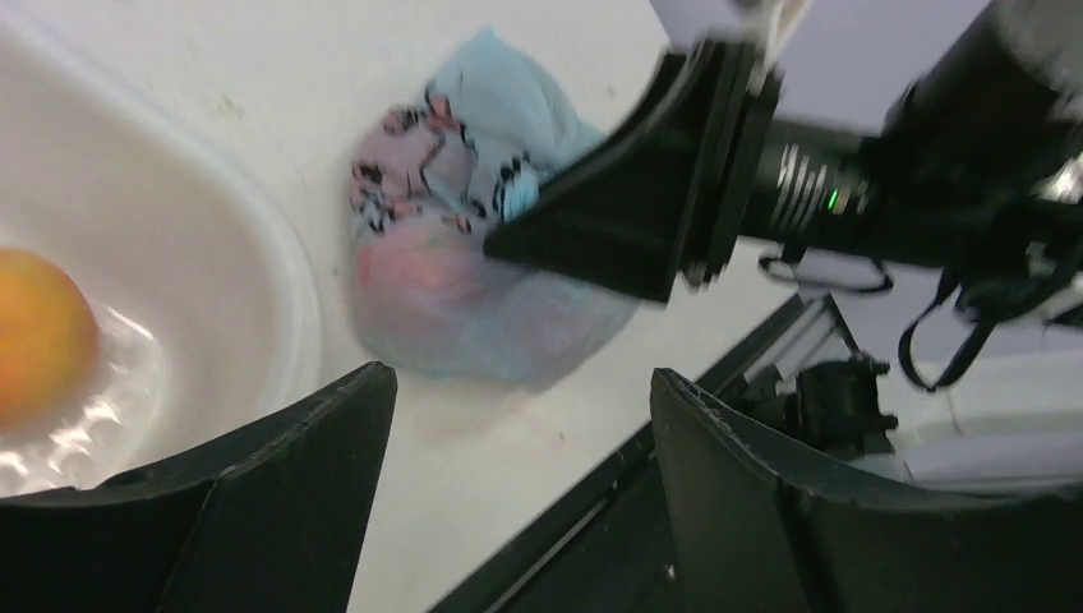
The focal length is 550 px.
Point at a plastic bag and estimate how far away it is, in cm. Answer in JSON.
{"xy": [464, 316], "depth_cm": 33.6}
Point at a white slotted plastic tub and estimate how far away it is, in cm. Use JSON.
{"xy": [125, 201], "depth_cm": 23.1}
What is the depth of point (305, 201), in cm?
36.8
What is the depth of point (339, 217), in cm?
37.8
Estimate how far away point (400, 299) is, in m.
0.327
